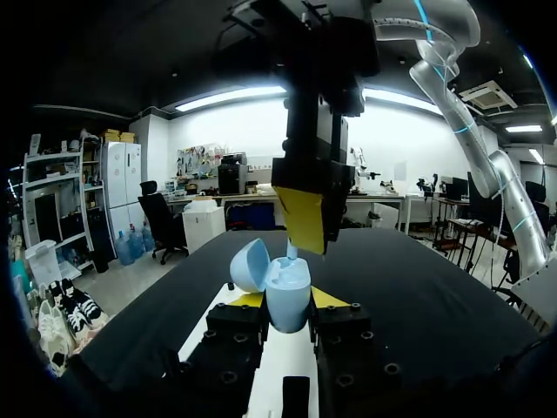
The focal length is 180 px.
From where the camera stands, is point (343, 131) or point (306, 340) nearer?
point (343, 131)

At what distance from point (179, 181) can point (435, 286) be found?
12.767 feet

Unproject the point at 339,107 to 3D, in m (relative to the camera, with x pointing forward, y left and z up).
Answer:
(0.086, -0.027, 0.062)

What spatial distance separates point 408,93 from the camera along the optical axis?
82.67 inches

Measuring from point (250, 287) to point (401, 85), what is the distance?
3521 mm

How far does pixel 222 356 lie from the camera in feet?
0.173

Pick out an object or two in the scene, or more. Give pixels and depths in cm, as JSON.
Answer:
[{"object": "pale blue earbud case", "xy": [286, 288], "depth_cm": 8.8}, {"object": "lid", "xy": [248, 266], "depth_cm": 9.3}]

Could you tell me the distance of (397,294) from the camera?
0.262 metres

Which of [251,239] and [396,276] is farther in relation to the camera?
[251,239]

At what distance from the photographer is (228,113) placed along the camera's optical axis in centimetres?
288.9

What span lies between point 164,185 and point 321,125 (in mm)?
3992

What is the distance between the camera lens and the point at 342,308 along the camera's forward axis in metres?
0.081

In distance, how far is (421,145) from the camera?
262.2 centimetres

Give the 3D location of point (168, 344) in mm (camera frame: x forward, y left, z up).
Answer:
(157, 160, -163)

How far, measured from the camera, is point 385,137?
268.1 cm

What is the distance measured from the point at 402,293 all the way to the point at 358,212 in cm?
289.5

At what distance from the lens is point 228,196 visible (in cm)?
257.4

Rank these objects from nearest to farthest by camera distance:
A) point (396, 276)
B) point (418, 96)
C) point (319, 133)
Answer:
1. point (319, 133)
2. point (396, 276)
3. point (418, 96)
